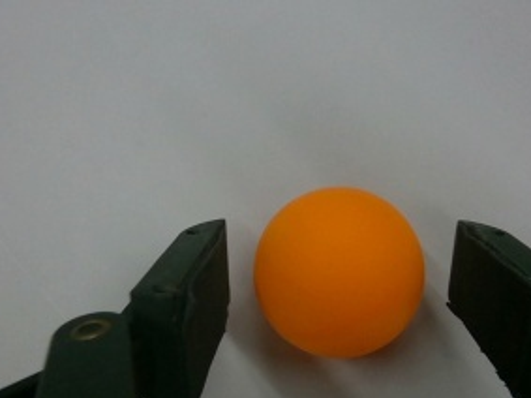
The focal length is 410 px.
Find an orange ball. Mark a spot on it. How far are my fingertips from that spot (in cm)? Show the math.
Where the fingertips would meet: at (339, 248), depth ≈ 11.2 cm
Orange ball: at (340, 273), depth ≈ 8.3 cm
Ahead = object depth − fingertip depth = 8.3 − 11.2 = -2.9 cm
Right of the fingertips ≈ -0.2 cm
Down from the fingertips ≈ 0.3 cm
Straight-line distance = √(ahead² + right² + down²) = √((-2.9)² + (-0.2)² + 0.3²) = 2.9 cm
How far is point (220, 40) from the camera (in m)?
0.144
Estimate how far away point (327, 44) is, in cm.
14.6
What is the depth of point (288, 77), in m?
0.140
